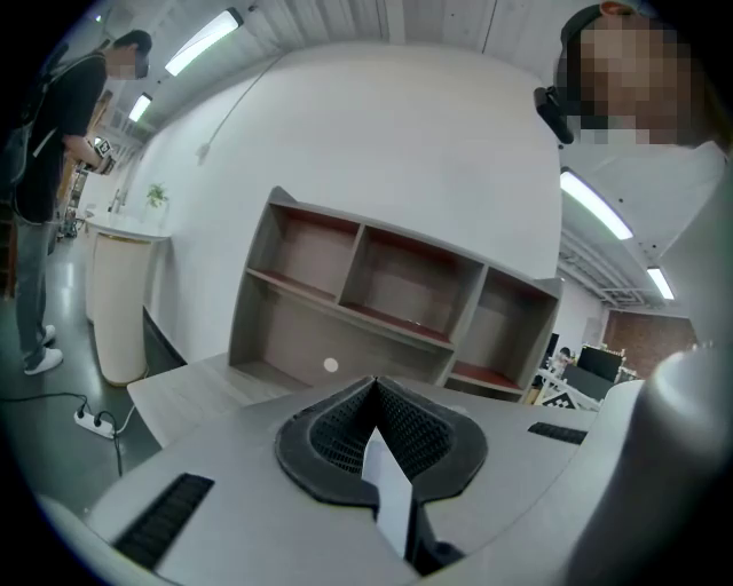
[request] Depth check: is the spot at pixel 278,196 in front of the spot at pixel 467,375 from the camera's point of view?
[reply] No.
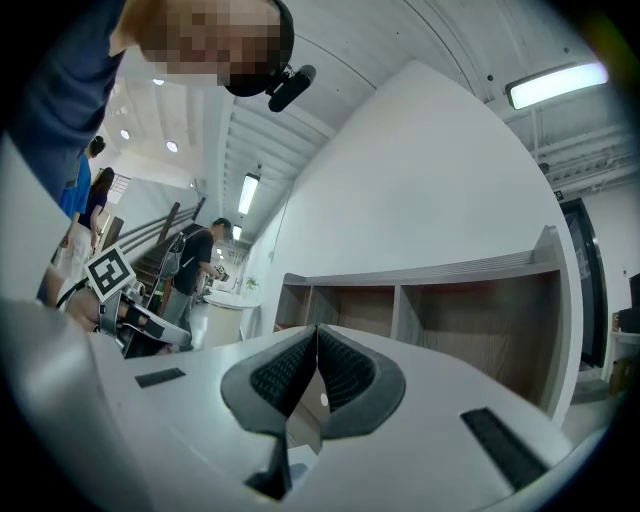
[request] Depth check: is the spot at pixel 259,132 in front of the spot at pixel 265,160 from the camera's point of view?
[reply] Yes.
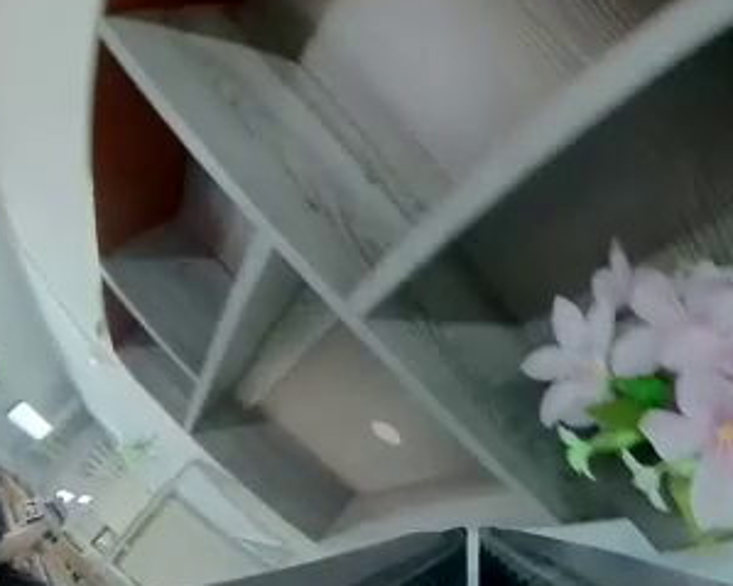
[request] Depth check: is the spot at pixel 207,570 in front of the spot at pixel 300,295 from the camera's point of view?
[reply] No.
